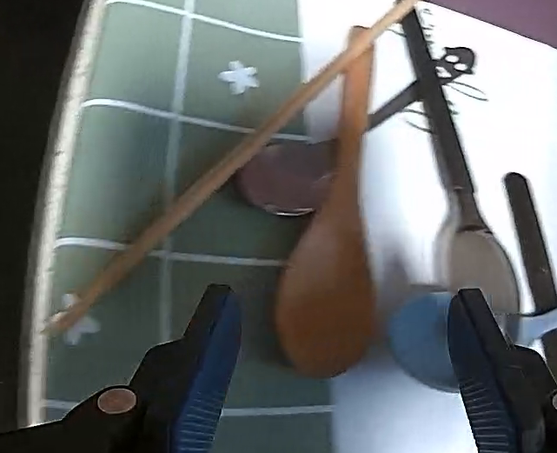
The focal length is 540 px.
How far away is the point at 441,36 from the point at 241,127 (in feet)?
0.370

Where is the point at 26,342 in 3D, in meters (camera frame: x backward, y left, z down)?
(-0.140, 0.073, 0.035)

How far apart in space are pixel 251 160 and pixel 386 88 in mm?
69

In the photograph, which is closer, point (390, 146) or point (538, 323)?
point (538, 323)

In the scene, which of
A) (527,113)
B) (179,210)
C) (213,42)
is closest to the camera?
(179,210)

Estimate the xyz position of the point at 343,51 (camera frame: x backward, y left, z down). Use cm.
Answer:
(-21.2, -2.6, -7.2)

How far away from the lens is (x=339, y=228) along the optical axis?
0.563 feet

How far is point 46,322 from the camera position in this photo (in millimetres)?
144

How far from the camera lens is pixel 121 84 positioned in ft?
0.582

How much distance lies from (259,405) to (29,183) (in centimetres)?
9.8

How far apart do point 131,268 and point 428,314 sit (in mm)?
90

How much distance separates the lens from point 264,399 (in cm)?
15.1

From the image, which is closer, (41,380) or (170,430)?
(170,430)

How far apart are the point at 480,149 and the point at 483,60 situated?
53mm

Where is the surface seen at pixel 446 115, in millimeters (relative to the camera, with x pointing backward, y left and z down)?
(-208, -69, -45)

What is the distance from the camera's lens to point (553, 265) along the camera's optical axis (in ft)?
0.624

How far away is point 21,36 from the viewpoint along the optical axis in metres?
0.177

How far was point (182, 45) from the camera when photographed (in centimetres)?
19.1

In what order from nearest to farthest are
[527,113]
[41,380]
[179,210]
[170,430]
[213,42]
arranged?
[170,430] < [41,380] < [179,210] < [213,42] < [527,113]

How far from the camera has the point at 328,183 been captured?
18.2 centimetres

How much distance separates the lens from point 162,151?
0.172 metres

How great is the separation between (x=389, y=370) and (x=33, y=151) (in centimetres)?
13.4

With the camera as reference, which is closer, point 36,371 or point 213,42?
point 36,371
